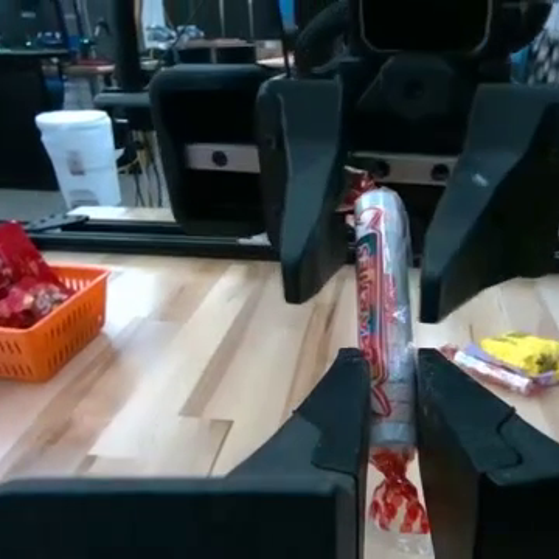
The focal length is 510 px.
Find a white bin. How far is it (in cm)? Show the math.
Pixel: (78, 137)
Opposite edges: (52, 162), (115, 154)
Size in pixels = √((115 - 52)² + (162 - 154)²) = 64 px
True size ≈ 41.8 cm
Distance from the camera = focal length · true size / size in pixels = 510 · 41.8 / 64 = 333.1 cm
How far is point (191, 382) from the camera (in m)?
0.402
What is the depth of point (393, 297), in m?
0.115
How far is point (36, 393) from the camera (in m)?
0.388
